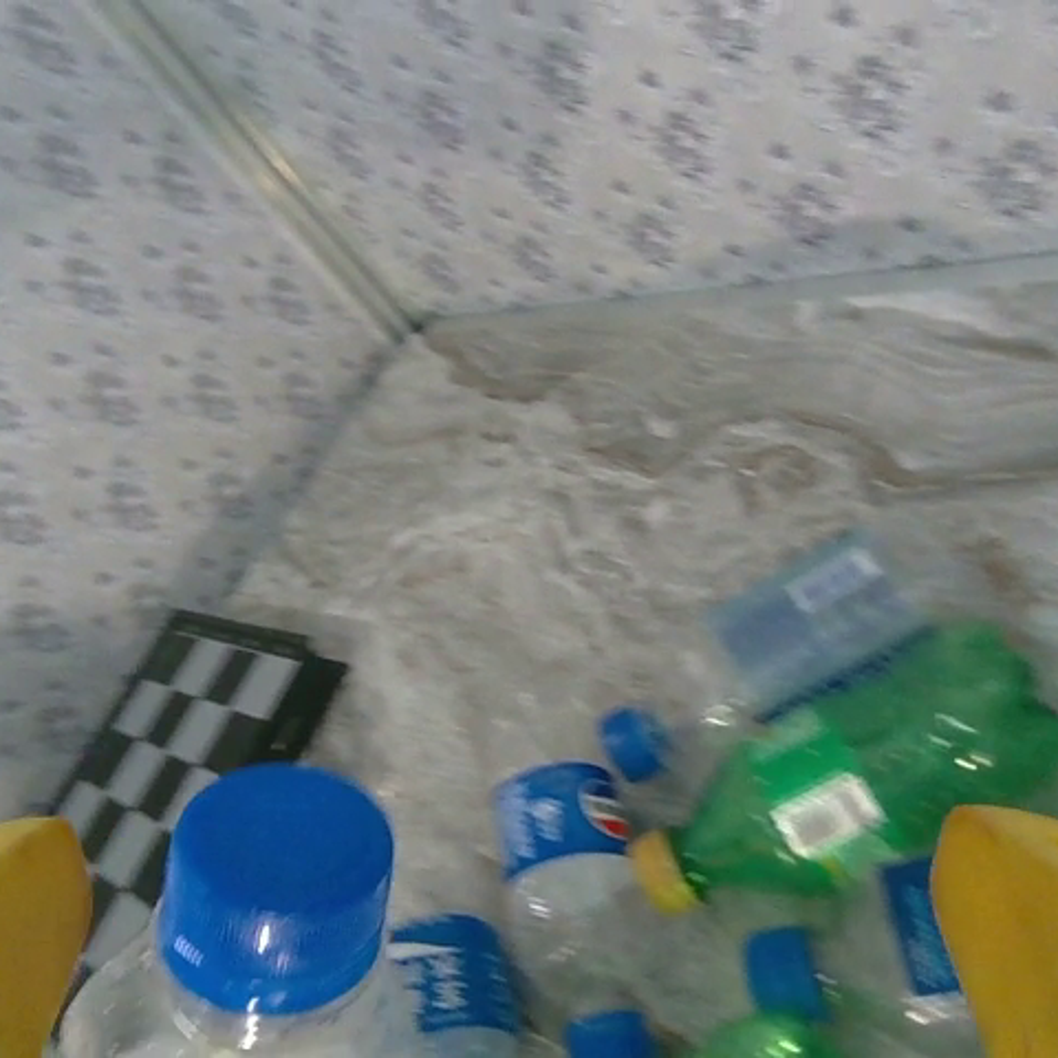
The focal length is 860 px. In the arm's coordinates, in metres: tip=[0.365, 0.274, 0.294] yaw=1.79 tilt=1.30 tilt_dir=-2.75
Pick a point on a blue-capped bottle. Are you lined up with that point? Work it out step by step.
Blue-capped bottle: pixel (258, 959)
Where the gripper would land, going straight down: below the picture
Error right in the picture: about -0.037 m
Error up in the picture: about -0.003 m
Picture right, in the arm's axes = (cos(yaw), sin(yaw)) = (cos(1.79), sin(1.79)) = (-0.217, 0.976)
Picture up, in the arm's axes = (-sin(yaw), cos(yaw)) = (-0.976, -0.217)
Move = error right * picture right + error up * picture up = -0.037 * (-0.217, 0.976) + (-0.003) * (-0.976, -0.217) = (0.011, -0.035) m
New position = tip + move = (0.365, 0.274) + (0.011, -0.035) = (0.376, 0.239) m
Distance to move = sqrt(0.011^2 + (-0.035)^2) = 0.037 m
Lined up (within 0.02 m)? 0.037 >= 0.02, so no
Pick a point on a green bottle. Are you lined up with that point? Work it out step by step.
Green bottle: pixel (845, 787)
Where the gripper would land, going straight down: below the picture
Error right in the picture: about 0.000 m
Error up in the picture: about 0.107 m
Picture right, in the arm's axes = (cos(yaw), sin(yaw)) = (cos(1.79), sin(1.79)) = (-0.217, 0.976)
Picture up, in the arm's axes = (-sin(yaw), cos(yaw)) = (-0.976, -0.217)
Move = error right * picture right + error up * picture up = 0.000 * (-0.217, 0.976) + 0.107 * (-0.976, -0.217) = (-0.104, -0.023) m
New position = tip + move = (0.365, 0.274) + (-0.104, -0.023) = (0.261, 0.251) m
Distance to move = sqrt((-0.104)^2 + (-0.023)^2) = 0.107 m
Lined up (within 0.02 m)? 0.107 >= 0.02, so no
